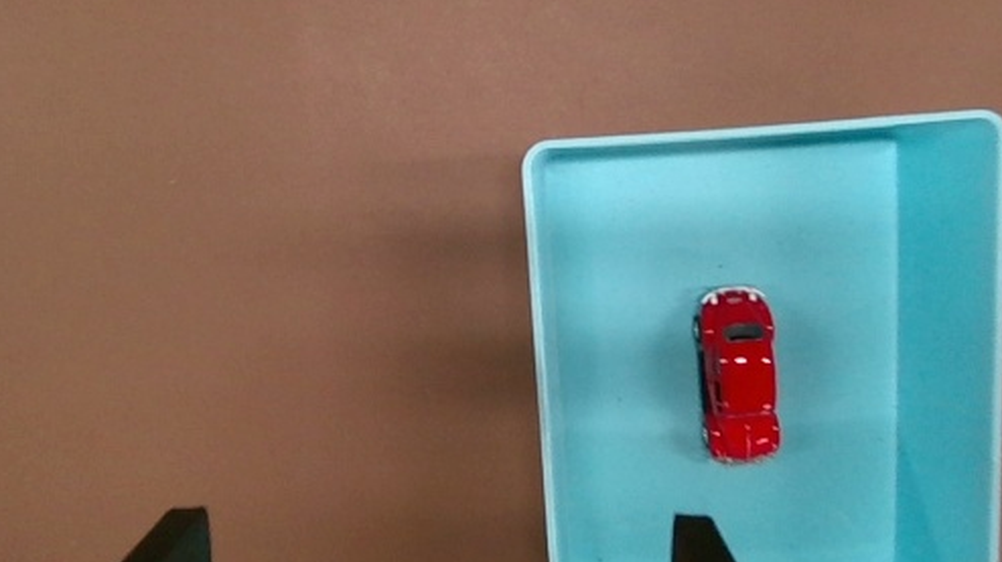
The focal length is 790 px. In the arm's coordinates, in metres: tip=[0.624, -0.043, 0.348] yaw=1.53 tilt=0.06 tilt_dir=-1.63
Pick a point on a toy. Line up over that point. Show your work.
Toy: at (741, 372)
Where the gripper would land: (508, 279)
Gap right in the picture ~ 0.139 m
Gap up in the picture ~ -0.051 m
Picture right, in the arm's axes = (cos(yaw), sin(yaw)) = (cos(1.53), sin(1.53)) = (0.041, 0.999)
Picture up, in the arm's axes = (-sin(yaw), cos(yaw)) = (-0.999, 0.041)
Move = gap right * picture right + gap up * picture up = 0.139 * (0.041, 0.999) + (-0.051) * (-0.999, 0.041) = (0.057, 0.137) m
Goal = tip + move = (0.624, -0.043) + (0.057, 0.137) = (0.681, 0.094) m
Length of the move = sqrt(0.057**2 + 0.137**2) = 0.148 m
Lined up already (within 0.02 m)? 0.148 >= 0.02, so no
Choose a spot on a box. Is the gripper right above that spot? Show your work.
Box: at (950, 366)
Where the gripper would land: (508, 279)
Gap right in the picture ~ 0.251 m
Gap up in the picture ~ -0.042 m
Picture right, in the arm's axes = (cos(yaw), sin(yaw)) = (cos(1.53), sin(1.53)) = (0.041, 0.999)
Picture up, in the arm's axes = (-sin(yaw), cos(yaw)) = (-0.999, 0.041)
Move = gap right * picture right + gap up * picture up = 0.251 * (0.041, 0.999) + (-0.042) * (-0.999, 0.041) = (0.052, 0.249) m
Goal = tip + move = (0.624, -0.043) + (0.052, 0.249) = (0.676, 0.206) m
Length of the move = sqrt(0.052**2 + 0.249**2) = 0.254 m
Lined up (within 0.02 m)? 0.254 >= 0.02, so no
